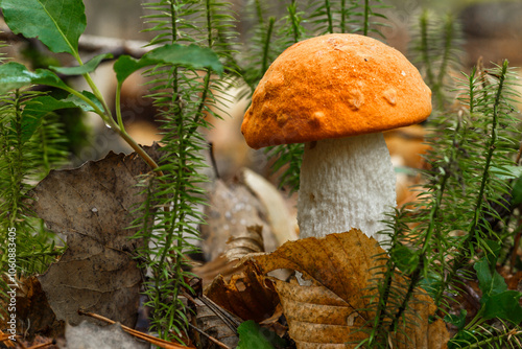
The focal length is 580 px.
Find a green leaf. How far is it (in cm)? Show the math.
Location: (169, 57)
Opposite edges: (114, 65), (217, 55)
Size in pixels = √((217 - 114)² + (65 - 55)²) = 103 px
True size ≈ 2.5 cm
Distance = focal length × true size / size in pixels = 580 × 2.5 / 103 = 14.1 cm
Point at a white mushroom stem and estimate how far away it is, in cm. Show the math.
Location: (346, 186)
Opposite edges: (304, 237), (383, 137)
Size in pixels = √((383 - 304)² + (237 - 137)²) = 127 px
True size ≈ 4.2 cm
Distance = focal length × true size / size in pixels = 580 × 4.2 / 127 = 19.2 cm
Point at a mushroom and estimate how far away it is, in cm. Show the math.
Location: (339, 125)
Opposite edges: (335, 33), (341, 230)
Size in pixels = √((341 - 335)² + (230 - 33)²) = 197 px
True size ≈ 5.9 cm
Distance = focal length × true size / size in pixels = 580 × 5.9 / 197 = 17.4 cm
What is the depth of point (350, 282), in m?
0.16
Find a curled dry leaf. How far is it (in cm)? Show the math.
Location: (94, 236)
Opposite edges: (92, 311), (96, 161)
Size in pixels = √((96 - 92)² + (311 - 161)²) = 150 px
True size ≈ 4.5 cm
Distance = focal length × true size / size in pixels = 580 × 4.5 / 150 = 17.4 cm
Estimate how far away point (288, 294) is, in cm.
16.4
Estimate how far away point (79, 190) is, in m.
0.17
